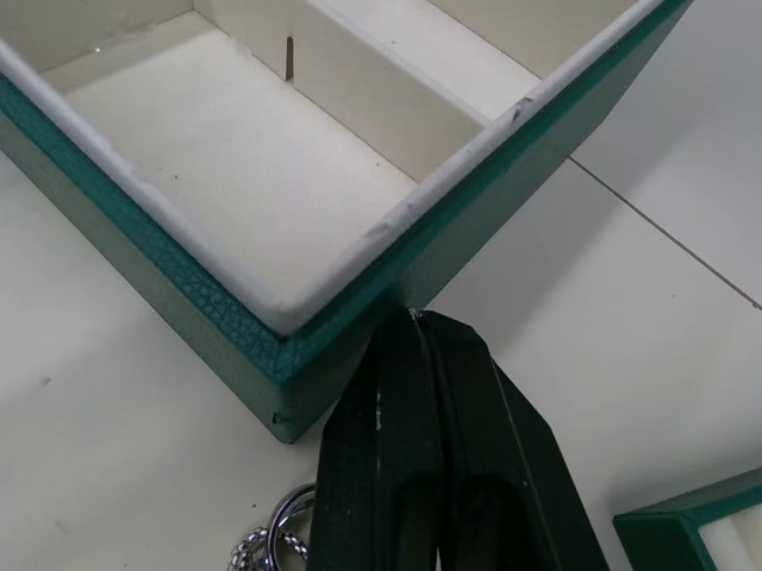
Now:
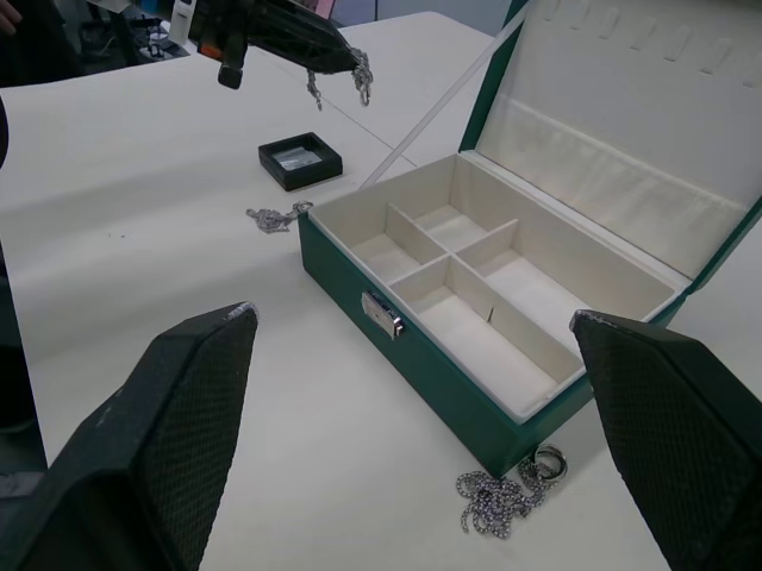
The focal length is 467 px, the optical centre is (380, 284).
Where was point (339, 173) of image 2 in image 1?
out of view
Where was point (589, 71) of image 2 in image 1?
out of view
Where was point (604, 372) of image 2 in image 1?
on the gripper
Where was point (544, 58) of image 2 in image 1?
out of view
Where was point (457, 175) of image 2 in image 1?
out of view
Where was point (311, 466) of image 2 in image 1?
out of view
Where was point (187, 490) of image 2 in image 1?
on the gripper
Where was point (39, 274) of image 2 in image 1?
out of view
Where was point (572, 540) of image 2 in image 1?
out of view
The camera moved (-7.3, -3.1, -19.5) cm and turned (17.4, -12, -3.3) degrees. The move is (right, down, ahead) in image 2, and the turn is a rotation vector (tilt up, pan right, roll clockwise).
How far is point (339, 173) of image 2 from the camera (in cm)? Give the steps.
Match in image 1: out of view, so can't triangulate
Depth ≈ 49.8 cm
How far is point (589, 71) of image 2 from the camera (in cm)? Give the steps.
Match in image 1: out of view, so can't triangulate
Depth ≈ 33.6 cm
